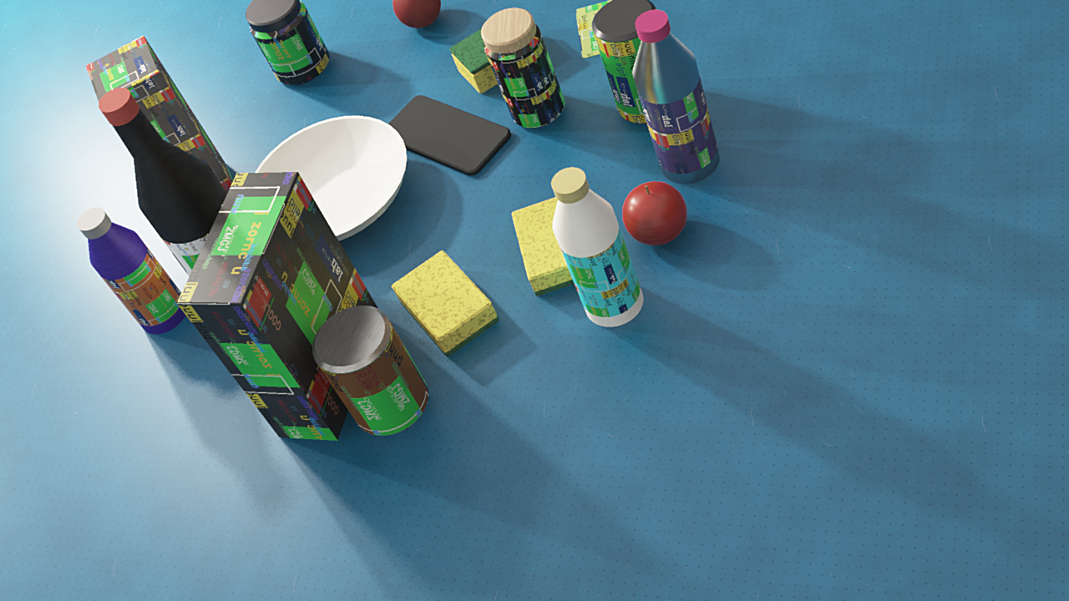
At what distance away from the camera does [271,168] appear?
4.995 ft

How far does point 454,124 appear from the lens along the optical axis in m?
1.519

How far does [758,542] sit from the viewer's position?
111.8cm

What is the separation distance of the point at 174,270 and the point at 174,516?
0.320 meters

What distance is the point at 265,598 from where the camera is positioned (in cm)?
121.6

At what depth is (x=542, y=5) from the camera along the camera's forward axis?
1618mm

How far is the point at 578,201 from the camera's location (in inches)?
46.74

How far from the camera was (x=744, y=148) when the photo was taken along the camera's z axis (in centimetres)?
138.9

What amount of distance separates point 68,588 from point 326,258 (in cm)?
38.6

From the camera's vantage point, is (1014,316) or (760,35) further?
(760,35)

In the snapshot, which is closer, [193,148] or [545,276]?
[545,276]

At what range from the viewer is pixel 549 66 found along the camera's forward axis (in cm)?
144.6

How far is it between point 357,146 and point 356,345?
1.235ft

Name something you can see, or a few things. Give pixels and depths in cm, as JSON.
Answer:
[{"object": "bottle", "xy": [595, 251], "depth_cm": 121.5}]

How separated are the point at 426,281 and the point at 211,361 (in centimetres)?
24.2

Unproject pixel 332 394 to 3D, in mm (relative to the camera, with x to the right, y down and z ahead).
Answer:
(-187, 87, 1291)

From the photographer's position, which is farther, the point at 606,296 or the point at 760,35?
the point at 760,35

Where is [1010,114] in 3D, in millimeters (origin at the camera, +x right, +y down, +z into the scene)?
(452, -176, 1322)
